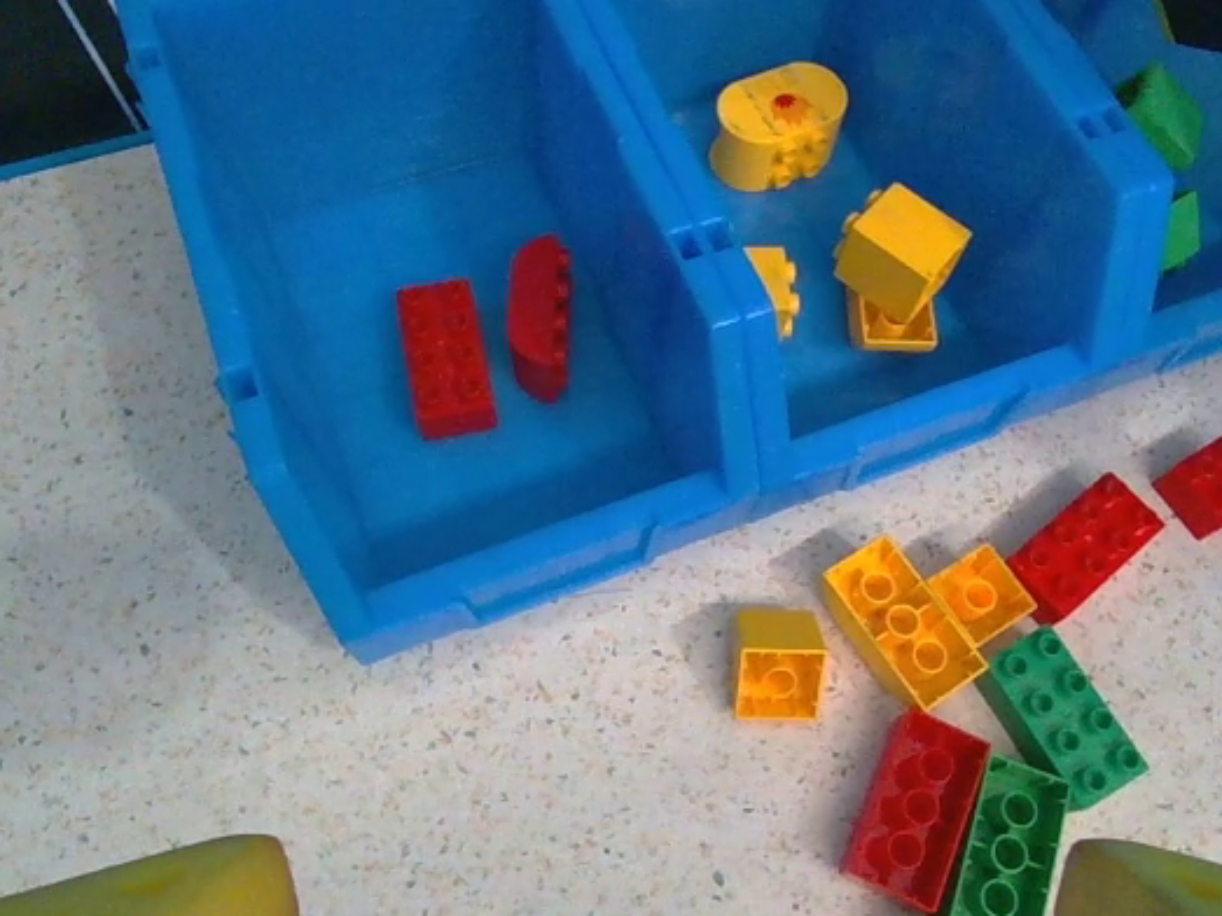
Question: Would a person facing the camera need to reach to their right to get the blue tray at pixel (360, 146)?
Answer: yes

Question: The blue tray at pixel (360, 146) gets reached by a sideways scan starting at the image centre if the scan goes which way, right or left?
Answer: left

